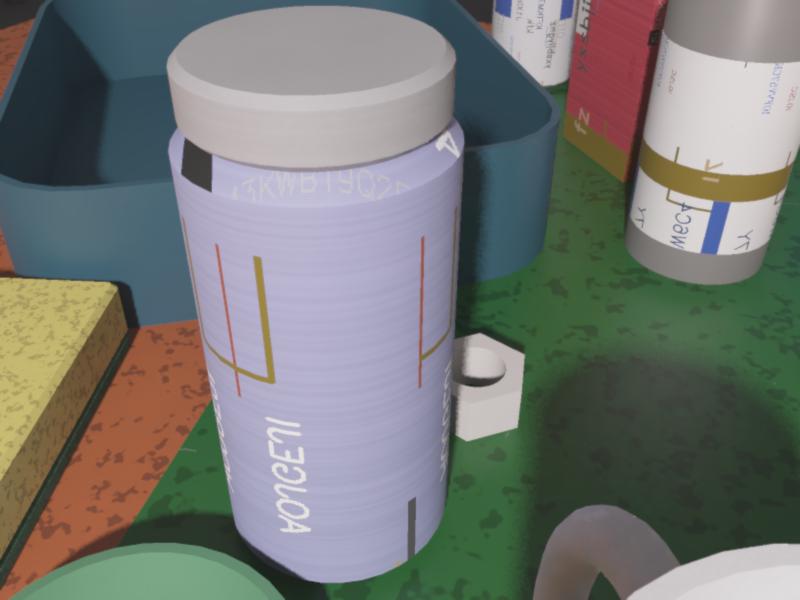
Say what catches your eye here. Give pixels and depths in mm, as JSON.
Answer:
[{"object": "jar", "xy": [324, 274], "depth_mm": 161}]

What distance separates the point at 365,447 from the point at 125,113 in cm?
36.0

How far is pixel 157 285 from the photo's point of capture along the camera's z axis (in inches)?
12.26

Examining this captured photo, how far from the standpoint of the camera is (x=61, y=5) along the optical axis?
1.568 ft

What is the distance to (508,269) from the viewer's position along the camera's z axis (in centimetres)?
34.9

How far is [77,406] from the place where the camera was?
0.876 feet

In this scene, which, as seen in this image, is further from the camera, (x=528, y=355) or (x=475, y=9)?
(x=475, y=9)

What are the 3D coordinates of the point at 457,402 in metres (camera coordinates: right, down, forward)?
(0.019, 0.033, 0.264)

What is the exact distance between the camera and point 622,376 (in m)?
0.30

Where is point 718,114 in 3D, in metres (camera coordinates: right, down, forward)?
(0.118, -0.069, 0.304)

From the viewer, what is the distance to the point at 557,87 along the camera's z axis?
1.719 ft

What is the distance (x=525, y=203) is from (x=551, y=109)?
0.142 feet

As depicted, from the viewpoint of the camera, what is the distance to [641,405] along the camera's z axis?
0.28 metres

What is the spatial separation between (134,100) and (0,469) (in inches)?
12.87

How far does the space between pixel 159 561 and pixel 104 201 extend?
0.436ft

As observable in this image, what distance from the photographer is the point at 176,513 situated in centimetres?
24.6

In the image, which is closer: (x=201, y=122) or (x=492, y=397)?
(x=201, y=122)
